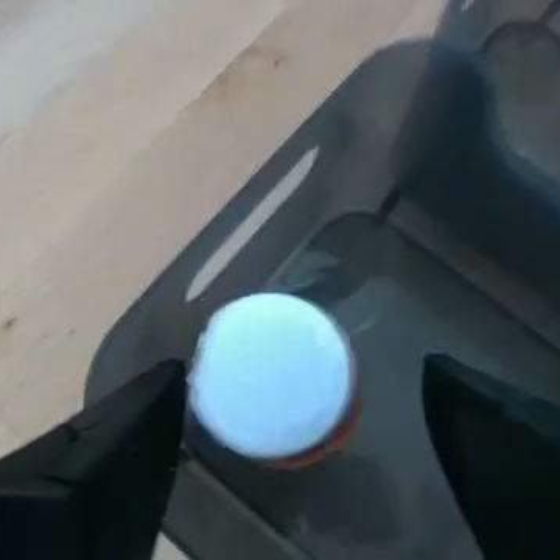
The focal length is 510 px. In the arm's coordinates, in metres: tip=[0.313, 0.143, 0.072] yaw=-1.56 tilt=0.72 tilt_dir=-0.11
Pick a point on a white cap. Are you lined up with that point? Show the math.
White cap: pixel (221, 391)
Going straight down, the gripper lands at: (300, 373)
Error right in the image ≈ -0.017 m
Error up in the image ≈ -0.005 m
Image right, in the arm's axes = (cos(yaw), sin(yaw)) = (cos(-1.56), sin(-1.56)) = (0.011, -1.000)
Image up, in the arm's axes = (-sin(yaw), cos(yaw)) = (1.000, 0.011)
Move = error right · image right + error up · image up = -0.017 · (0.011, -1.000) + (-0.005) · (1.000, 0.011) = (-0.005, 0.017) m
New position = tip + move = (0.313, 0.143) + (-0.005, 0.017) = (0.308, 0.160) m
Length of the move = √((-0.005)² + 0.017²) = 0.018 m
Lined up (within 0.02 m)? 0.018 < 0.02, so yes
